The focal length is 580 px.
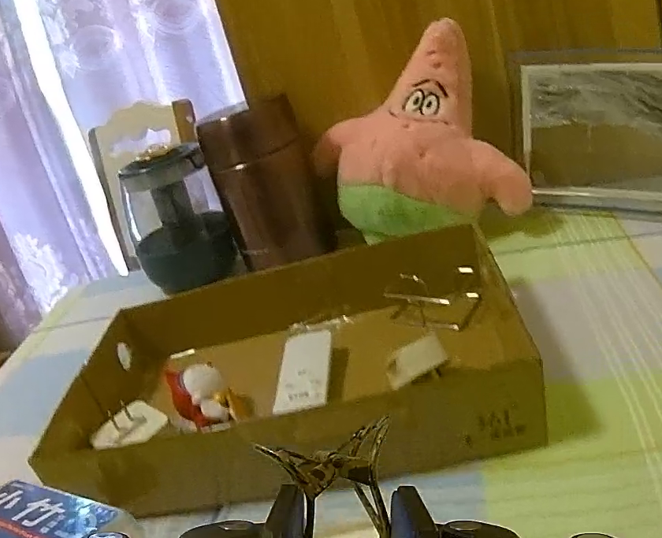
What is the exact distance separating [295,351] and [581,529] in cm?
26.1

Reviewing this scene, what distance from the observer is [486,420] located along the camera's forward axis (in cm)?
31.7

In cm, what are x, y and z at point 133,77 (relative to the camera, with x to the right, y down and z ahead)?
(-54.1, -54.4, 152.4)

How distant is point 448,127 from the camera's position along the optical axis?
572 millimetres

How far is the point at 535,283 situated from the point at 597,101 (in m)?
0.222

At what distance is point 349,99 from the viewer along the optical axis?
2.173ft

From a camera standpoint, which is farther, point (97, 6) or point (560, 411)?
point (97, 6)

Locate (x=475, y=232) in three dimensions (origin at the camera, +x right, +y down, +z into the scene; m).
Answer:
(0.119, -0.032, 0.483)

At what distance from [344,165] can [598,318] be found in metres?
0.307

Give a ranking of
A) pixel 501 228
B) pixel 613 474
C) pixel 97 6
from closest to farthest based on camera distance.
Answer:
pixel 613 474 → pixel 501 228 → pixel 97 6

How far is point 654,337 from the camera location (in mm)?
385

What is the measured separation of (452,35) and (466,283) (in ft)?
0.855

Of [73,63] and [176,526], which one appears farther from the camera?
[73,63]

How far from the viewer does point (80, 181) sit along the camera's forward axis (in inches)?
64.60

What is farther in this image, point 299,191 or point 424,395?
point 299,191

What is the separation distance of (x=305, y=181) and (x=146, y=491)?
0.381 m

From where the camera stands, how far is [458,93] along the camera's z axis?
0.585 m

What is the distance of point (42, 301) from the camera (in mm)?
1868

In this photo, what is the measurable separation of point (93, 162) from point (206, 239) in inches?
44.94

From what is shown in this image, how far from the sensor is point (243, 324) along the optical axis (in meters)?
0.534

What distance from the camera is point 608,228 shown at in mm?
553

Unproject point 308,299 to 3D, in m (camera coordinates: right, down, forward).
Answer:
(-0.020, 0.027, 0.521)

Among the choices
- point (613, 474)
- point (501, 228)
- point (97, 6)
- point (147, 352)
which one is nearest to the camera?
point (613, 474)
